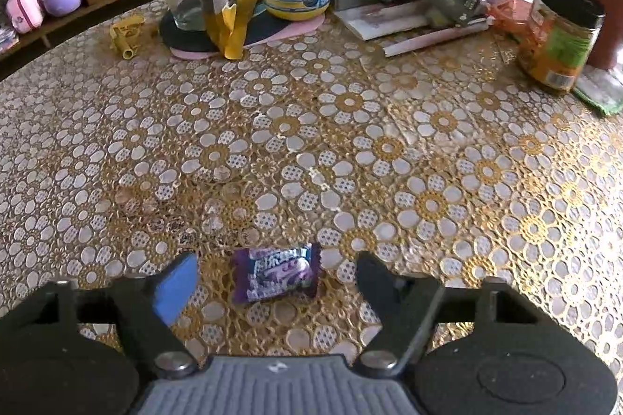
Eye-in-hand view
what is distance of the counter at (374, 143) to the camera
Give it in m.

0.210

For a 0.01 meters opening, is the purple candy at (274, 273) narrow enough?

No.

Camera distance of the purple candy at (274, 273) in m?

0.160

